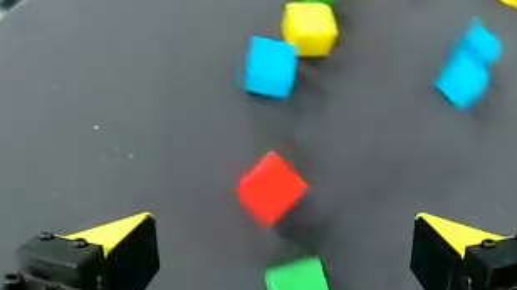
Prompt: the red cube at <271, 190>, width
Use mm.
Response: About 36 mm.

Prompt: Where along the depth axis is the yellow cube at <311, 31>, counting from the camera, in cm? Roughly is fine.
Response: Looks like 26 cm.

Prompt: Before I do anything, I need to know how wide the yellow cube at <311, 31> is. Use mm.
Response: Somewhere near 40 mm.

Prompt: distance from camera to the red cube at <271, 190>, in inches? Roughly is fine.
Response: About 8 in.

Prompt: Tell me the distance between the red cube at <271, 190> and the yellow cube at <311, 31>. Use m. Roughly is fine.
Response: I get 0.12 m.

